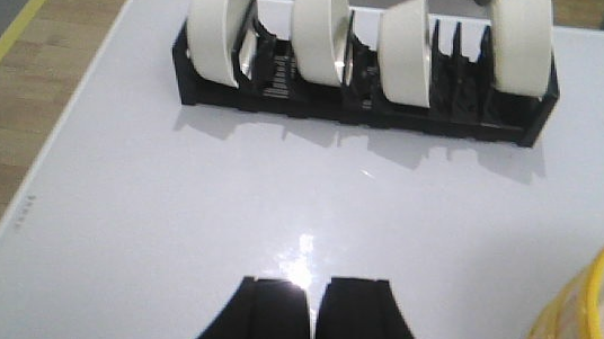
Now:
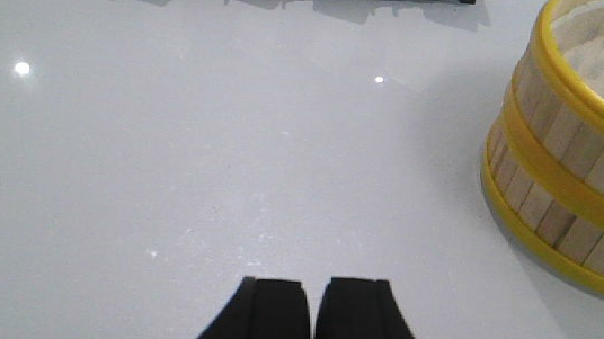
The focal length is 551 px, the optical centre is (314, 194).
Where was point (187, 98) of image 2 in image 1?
[243, 261]
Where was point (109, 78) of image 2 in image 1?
[173, 232]
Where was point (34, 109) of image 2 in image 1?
[105, 270]
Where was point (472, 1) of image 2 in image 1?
[530, 145]
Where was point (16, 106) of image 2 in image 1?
[89, 265]
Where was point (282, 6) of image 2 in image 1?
[337, 142]
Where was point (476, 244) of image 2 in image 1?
out of view
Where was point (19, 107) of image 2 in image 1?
[92, 266]
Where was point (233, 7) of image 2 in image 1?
[291, 141]
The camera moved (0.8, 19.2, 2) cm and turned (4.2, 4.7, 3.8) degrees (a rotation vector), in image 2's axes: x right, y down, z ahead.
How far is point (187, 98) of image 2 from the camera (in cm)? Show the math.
In image 1: (243, 261)
Lens distortion: small
Corrected for the turn = (243, 261) rotated by (-4.2, -4.7, -3.8) degrees = (201, 310)
Disparity in y = 310 - 98 = 212 px
Pixels from centre = 310 - 194 = 116 px
Depth = (focal length × move down - pixels from centre × move ahead) / disparity = (551 × 19.2 - 116 × 2) / 212 = (10579.2 - 232) / 212 = 10347.2 / 212 = 48.8 cm
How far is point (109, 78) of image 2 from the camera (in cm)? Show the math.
In image 1: (173, 232)
Lens distortion: small
Corrected for the turn = (173, 232) rotated by (-4.2, -4.7, -3.8) degrees = (127, 285)
Disparity in y = 285 - 78 = 207 px
Pixels from centre = 285 - 194 = 91 px
Depth = (focal length × move down - pixels from centre × move ahead) / disparity = (551 × 19.2 - 91 × 2) / 207 = (10579.2 - 182) / 207 = 10397.2 / 207 = 50.2 cm
